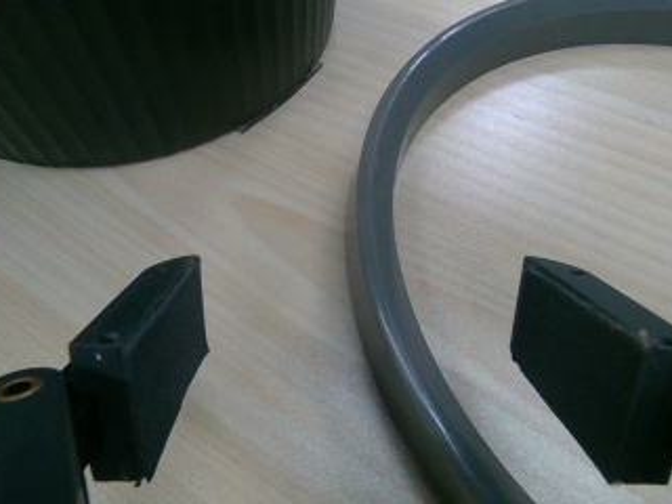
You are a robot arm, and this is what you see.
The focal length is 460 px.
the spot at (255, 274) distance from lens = 14.6 cm
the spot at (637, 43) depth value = 21.0 cm
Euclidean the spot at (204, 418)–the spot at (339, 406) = 3.7 cm
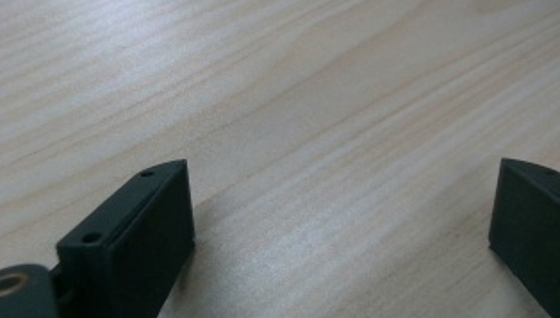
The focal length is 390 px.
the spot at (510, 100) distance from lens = 12.3 cm
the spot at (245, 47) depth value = 14.1 cm
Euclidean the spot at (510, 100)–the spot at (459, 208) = 4.5 cm
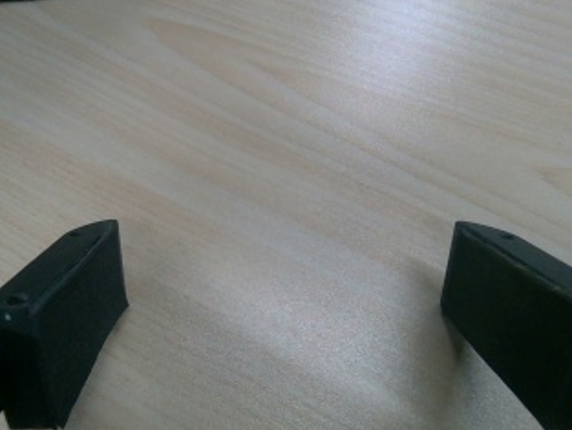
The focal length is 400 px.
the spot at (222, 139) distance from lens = 12.5 cm
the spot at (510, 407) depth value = 9.6 cm
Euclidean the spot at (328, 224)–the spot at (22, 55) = 12.6 cm
